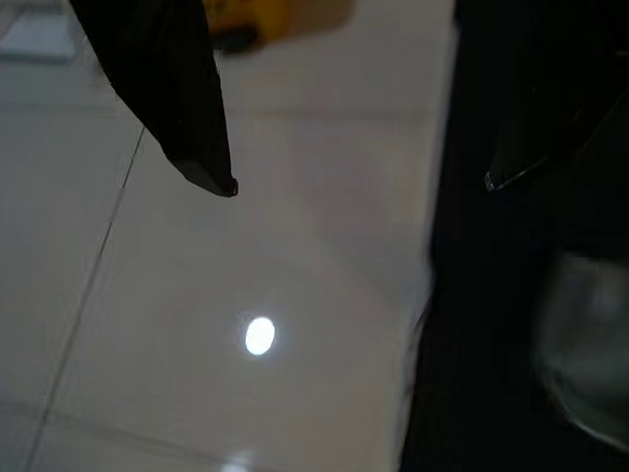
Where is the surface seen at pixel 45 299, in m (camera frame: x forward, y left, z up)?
(0.805, 0.500, -0.119)

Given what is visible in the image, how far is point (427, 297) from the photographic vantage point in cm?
62.7

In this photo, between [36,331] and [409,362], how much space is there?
67.1 centimetres

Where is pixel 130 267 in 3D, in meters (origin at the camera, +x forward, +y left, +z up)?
(0.781, 0.333, -0.056)

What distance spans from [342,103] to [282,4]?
25.9cm

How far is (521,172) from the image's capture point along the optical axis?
0.10m

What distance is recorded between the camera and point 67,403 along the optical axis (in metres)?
0.73

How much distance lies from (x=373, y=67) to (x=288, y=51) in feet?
0.60

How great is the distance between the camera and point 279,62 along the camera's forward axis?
2.870 feet

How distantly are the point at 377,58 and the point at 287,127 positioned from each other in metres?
0.22

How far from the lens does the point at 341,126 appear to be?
0.80 meters

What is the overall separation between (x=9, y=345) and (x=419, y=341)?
0.74 m

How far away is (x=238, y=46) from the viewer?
2.920 feet

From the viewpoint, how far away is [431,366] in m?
0.59

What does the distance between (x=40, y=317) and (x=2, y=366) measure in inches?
4.28

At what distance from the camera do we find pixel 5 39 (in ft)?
3.58

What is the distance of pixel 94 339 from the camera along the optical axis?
0.76m

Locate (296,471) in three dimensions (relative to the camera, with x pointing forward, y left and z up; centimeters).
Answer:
(59.0, 2.5, -32.8)
